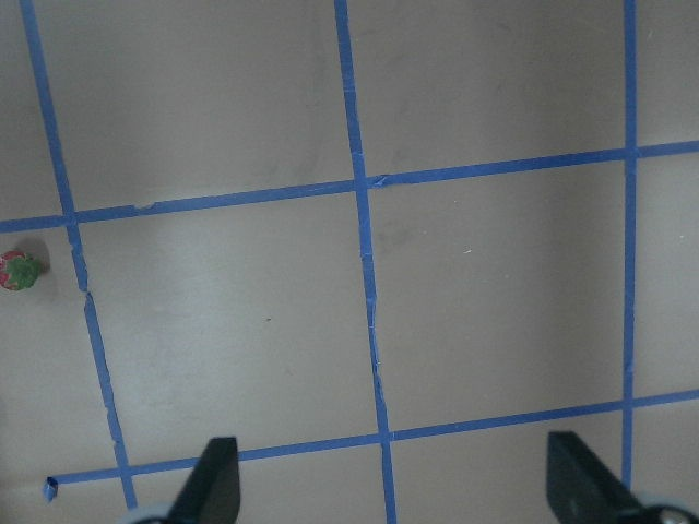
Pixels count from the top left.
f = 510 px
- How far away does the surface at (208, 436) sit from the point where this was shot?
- ~0.469 m
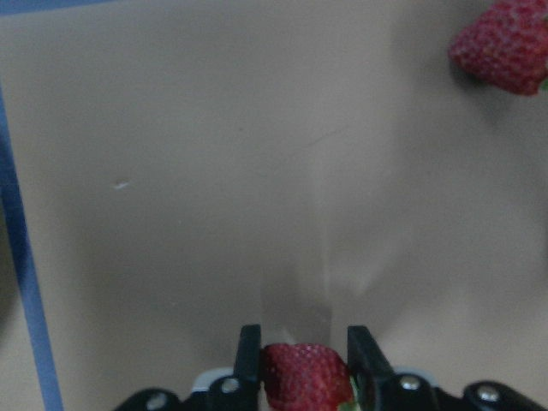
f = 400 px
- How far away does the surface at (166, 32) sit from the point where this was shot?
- ~0.147 m
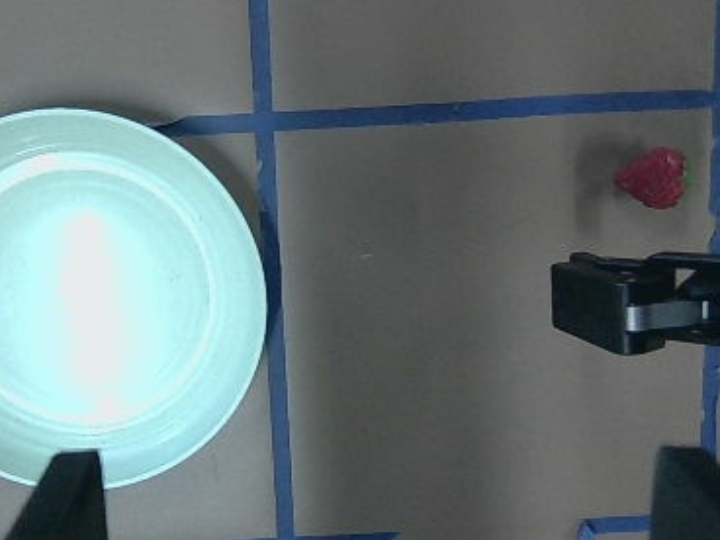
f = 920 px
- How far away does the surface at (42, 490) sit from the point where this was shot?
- ~0.128 m
